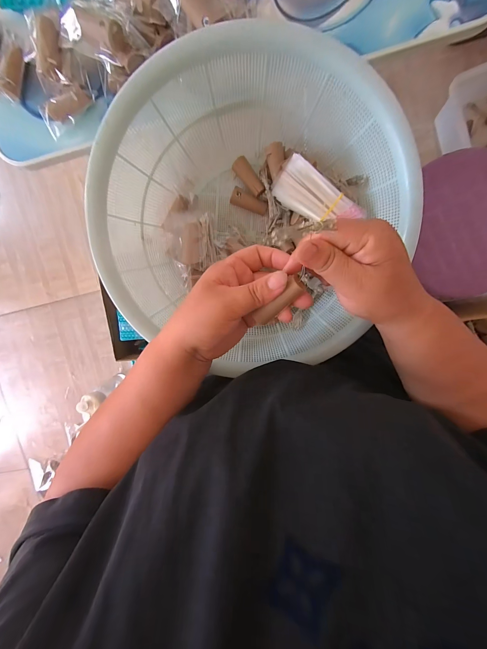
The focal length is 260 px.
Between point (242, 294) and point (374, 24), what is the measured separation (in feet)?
1.058

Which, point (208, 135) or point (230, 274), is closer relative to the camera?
point (230, 274)

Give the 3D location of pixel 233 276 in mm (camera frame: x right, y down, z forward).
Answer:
(-9, -42, 228)

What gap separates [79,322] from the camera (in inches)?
36.28

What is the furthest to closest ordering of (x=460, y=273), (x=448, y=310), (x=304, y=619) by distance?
1. (x=460, y=273)
2. (x=448, y=310)
3. (x=304, y=619)

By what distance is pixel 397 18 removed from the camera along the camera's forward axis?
26.4 centimetres

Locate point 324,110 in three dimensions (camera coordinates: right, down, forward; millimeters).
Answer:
(87, -230, 278)

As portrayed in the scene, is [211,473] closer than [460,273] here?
Yes

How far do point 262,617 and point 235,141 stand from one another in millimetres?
433

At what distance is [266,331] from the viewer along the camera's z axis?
1.184ft

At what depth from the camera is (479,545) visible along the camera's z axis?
0.130 metres

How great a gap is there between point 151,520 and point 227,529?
0.054 metres

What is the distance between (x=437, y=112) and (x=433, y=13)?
607mm

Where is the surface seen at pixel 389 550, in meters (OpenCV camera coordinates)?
(0.079, 0.122, 0.140)

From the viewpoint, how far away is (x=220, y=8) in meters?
0.249

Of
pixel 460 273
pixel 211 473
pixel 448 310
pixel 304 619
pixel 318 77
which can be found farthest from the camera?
pixel 460 273

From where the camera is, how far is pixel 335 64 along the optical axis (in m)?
0.236

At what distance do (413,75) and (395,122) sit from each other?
2.468 ft

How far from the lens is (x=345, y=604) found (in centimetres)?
13.1

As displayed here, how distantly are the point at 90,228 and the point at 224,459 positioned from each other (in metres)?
0.256

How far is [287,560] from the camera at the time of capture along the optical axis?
0.147m

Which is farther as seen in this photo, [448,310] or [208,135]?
[208,135]

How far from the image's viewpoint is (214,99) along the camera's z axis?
0.924ft
